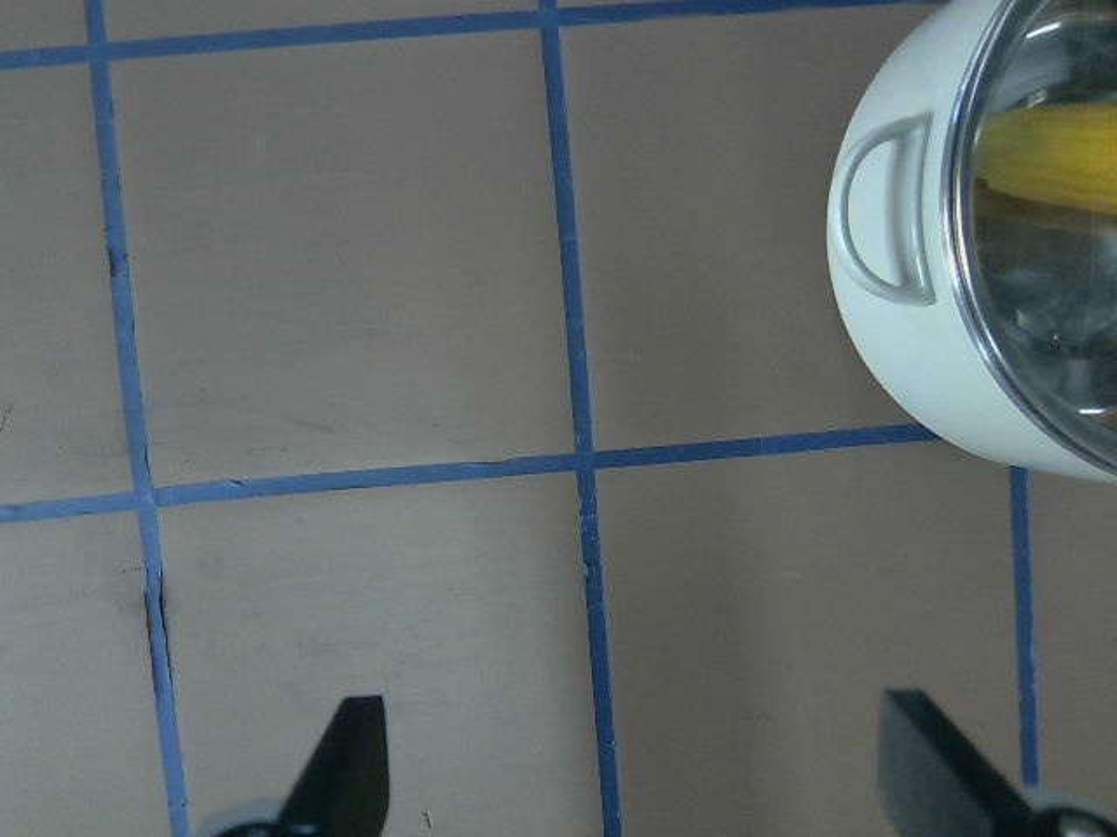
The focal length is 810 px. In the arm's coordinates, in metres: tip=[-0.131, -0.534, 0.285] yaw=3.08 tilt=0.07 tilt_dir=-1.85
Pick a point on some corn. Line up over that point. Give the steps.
Corn: pixel (1049, 152)
Going straight down, the gripper lands at: (578, 506)
Gap right in the image ~ 0.205 m
Gap up in the image ~ 0.166 m
Image right, in the arm's axes = (cos(yaw), sin(yaw)) = (cos(3.08), sin(3.08)) = (-0.998, 0.062)
Image up, in the arm's axes = (-sin(yaw), cos(yaw)) = (-0.062, -0.998)
Move = gap right * image right + gap up * image up = 0.205 * (-0.998, 0.062) + 0.166 * (-0.062, -0.998) = (-0.215, -0.153) m
Target = tip + move = (-0.131, -0.534) + (-0.215, -0.153) = (-0.346, -0.687) m
Length of the move = sqrt((-0.215)**2 + (-0.153)**2) = 0.264 m
Lined up to begin with (within 0.02 m)? 0.264 >= 0.02, so no
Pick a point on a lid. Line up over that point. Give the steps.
Lid: pixel (1030, 192)
Going straight down, the gripper lands at: (578, 506)
Gap right in the image ~ 0.206 m
Gap up in the image ~ 0.153 m
Image right, in the arm's axes = (cos(yaw), sin(yaw)) = (cos(3.08), sin(3.08)) = (-0.998, 0.062)
Image up, in the arm's axes = (-sin(yaw), cos(yaw)) = (-0.062, -0.998)
Move = gap right * image right + gap up * image up = 0.206 * (-0.998, 0.062) + 0.153 * (-0.062, -0.998) = (-0.215, -0.140) m
Target = tip + move = (-0.131, -0.534) + (-0.215, -0.140) = (-0.346, -0.674) m
Length of the move = sqrt((-0.215)**2 + (-0.140)**2) = 0.257 m
Lined up to begin with (within 0.02 m)? 0.257 >= 0.02, so no
